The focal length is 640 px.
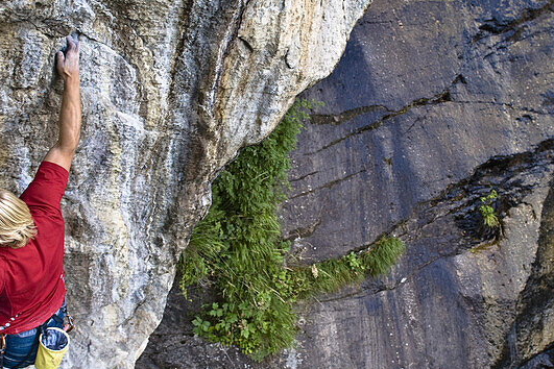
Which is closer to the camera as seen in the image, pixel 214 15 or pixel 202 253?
pixel 214 15

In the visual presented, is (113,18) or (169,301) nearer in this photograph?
(113,18)

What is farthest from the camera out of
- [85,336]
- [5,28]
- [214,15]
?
[85,336]

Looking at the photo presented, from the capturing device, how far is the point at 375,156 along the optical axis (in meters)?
6.61

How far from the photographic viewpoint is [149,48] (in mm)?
4425

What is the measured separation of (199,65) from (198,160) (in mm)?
816

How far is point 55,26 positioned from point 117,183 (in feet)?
4.28

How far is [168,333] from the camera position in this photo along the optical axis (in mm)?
6367

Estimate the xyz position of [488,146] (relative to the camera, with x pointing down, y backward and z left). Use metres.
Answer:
(-0.40, -6.70, -2.26)

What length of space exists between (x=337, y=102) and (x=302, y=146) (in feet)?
1.94

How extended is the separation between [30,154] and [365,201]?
3.48 metres

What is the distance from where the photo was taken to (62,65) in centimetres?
404

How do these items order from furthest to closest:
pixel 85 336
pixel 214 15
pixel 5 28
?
1. pixel 85 336
2. pixel 214 15
3. pixel 5 28

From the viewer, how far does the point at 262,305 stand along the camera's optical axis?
627cm

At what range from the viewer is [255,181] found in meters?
6.20

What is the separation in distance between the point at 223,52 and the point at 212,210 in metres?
1.97

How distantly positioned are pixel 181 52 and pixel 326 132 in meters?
2.32

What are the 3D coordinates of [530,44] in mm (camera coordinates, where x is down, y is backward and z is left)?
(-1533, -6874, -2777)

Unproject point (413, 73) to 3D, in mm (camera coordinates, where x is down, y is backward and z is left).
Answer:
(-1174, -6695, -1452)

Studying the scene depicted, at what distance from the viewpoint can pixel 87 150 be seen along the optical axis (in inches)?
176

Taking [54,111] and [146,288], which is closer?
[54,111]

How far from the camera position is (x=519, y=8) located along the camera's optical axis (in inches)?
272

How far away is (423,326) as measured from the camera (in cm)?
668
